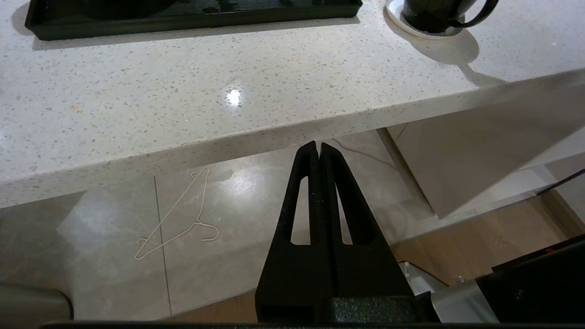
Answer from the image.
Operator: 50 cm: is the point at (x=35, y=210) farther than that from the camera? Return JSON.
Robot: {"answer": true}
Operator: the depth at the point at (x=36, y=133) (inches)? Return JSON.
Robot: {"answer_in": 9.5}
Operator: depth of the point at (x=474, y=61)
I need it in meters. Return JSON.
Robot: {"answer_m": 0.354}
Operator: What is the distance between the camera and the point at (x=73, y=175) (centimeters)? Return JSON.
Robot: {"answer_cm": 23.1}
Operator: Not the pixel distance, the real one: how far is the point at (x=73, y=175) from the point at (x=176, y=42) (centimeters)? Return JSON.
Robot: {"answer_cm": 16.7}
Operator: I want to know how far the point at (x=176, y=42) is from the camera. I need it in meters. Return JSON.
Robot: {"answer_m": 0.314}
